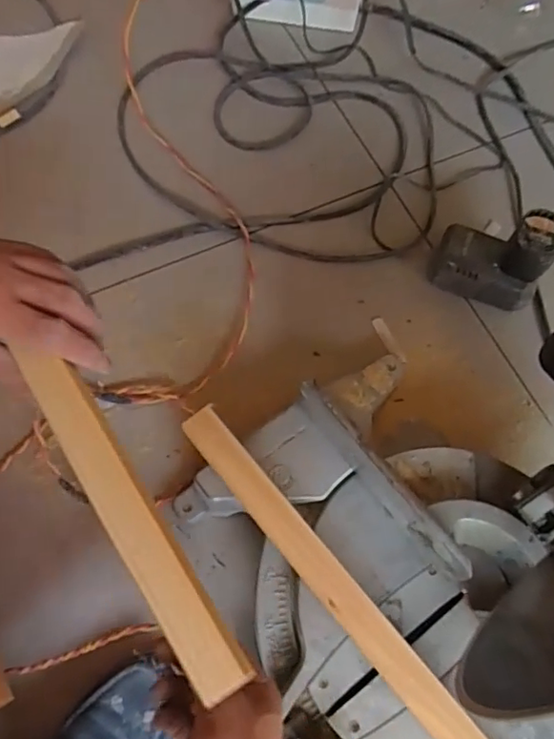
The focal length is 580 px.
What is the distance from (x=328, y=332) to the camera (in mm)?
668

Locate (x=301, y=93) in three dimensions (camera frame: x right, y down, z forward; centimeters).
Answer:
(3.3, -36.4, 79.2)

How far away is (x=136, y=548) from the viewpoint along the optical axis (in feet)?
1.134

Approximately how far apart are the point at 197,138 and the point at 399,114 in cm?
26.6

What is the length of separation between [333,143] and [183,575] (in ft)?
1.999

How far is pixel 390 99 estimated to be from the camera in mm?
795

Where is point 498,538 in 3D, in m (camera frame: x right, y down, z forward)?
(0.187, 0.143, 0.481)

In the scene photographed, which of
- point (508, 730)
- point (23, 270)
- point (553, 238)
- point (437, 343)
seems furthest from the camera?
point (437, 343)

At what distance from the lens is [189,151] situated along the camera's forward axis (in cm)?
77.2

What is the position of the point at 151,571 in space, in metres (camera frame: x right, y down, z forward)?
(-0.075, 0.120, 0.340)

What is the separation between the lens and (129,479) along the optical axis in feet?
1.170

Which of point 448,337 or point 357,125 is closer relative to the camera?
point 448,337

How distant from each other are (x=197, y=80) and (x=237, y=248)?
267 millimetres

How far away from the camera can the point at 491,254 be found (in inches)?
25.03

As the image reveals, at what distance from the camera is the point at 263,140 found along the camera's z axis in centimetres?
77.2

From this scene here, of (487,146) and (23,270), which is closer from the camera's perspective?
(23,270)

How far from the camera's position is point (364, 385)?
1.992ft

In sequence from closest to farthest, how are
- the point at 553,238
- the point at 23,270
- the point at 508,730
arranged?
the point at 23,270, the point at 508,730, the point at 553,238

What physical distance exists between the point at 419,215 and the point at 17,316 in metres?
0.509

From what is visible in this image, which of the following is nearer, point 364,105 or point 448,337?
point 448,337

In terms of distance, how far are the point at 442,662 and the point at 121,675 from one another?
27.4cm

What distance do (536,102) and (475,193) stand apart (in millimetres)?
174

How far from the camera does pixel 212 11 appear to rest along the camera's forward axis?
847 millimetres
